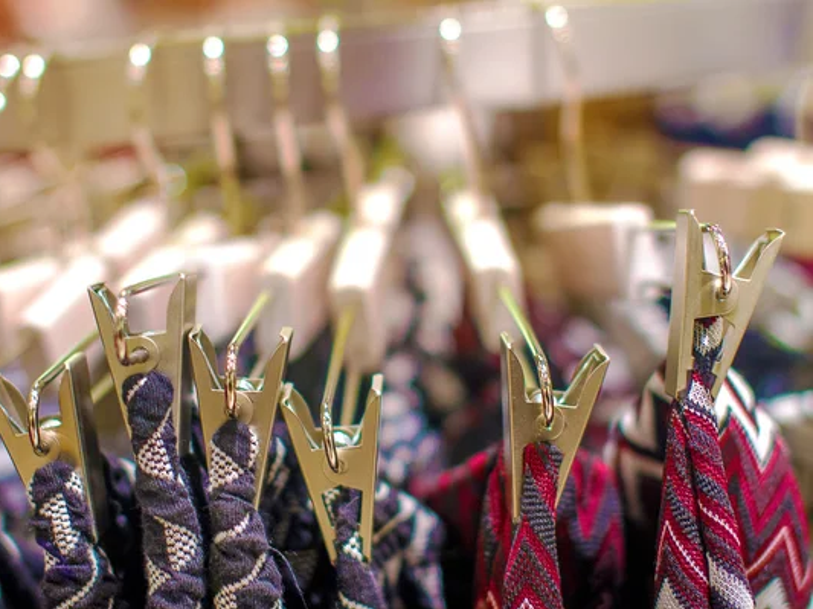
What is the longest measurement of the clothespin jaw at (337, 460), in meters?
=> approximately 0.052 meters
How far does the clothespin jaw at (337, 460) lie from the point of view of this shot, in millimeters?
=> approximately 245 millimeters
